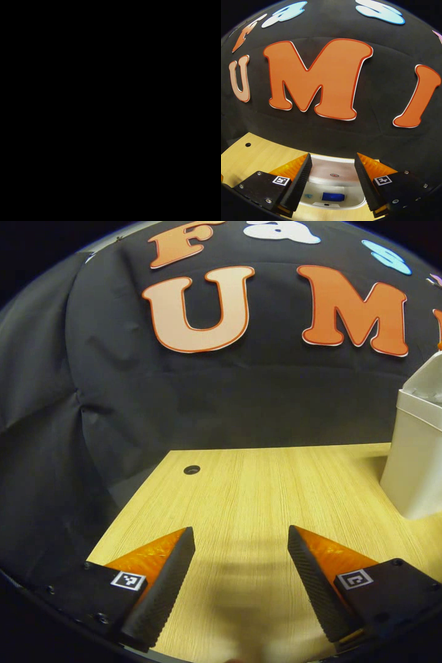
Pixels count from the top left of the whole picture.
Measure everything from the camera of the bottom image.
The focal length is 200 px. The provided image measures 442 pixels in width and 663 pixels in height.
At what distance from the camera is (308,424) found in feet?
1.712

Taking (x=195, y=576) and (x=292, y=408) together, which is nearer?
(x=195, y=576)

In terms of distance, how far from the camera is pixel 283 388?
0.477m

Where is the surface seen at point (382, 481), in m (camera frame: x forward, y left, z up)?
(0.321, -0.359, -0.100)

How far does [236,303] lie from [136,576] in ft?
1.799

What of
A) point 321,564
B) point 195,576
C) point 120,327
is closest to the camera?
point 321,564

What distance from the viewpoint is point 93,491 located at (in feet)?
1.756

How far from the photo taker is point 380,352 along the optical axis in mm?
349

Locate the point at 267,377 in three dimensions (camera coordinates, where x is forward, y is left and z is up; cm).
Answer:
(46.8, -11.5, 19.0)

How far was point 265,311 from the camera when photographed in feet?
1.205

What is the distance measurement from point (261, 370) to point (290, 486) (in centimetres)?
32.9

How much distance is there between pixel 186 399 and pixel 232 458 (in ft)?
0.769

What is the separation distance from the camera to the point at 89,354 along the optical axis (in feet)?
1.430

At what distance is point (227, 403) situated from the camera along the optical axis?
52.8 cm

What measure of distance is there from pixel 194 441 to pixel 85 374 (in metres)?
0.436

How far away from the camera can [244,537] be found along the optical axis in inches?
11.59

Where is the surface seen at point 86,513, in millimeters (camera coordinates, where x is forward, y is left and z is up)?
(486, 442, -255)

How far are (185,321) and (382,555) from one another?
69.2cm

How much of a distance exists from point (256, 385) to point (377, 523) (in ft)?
1.498

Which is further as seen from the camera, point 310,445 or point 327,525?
point 310,445

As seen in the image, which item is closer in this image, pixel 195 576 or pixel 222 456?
pixel 195 576

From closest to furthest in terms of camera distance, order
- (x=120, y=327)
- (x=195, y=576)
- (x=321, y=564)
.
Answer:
(x=321, y=564)
(x=195, y=576)
(x=120, y=327)

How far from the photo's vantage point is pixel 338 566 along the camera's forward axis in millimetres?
72
